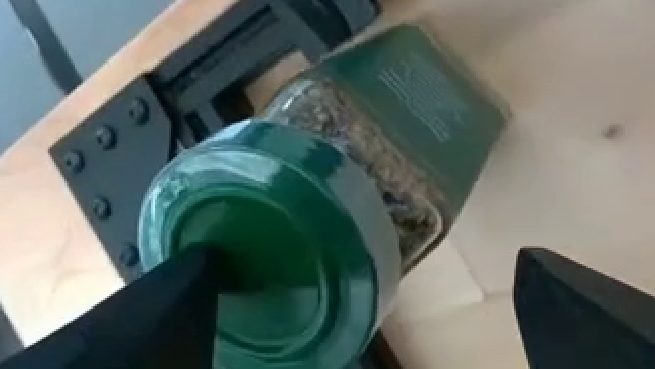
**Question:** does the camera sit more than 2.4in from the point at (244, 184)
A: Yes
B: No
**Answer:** A

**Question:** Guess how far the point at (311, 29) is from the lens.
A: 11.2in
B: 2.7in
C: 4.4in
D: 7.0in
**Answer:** D

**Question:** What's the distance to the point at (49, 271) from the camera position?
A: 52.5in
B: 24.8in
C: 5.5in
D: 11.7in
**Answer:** D

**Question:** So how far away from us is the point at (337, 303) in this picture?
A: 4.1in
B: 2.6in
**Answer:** A

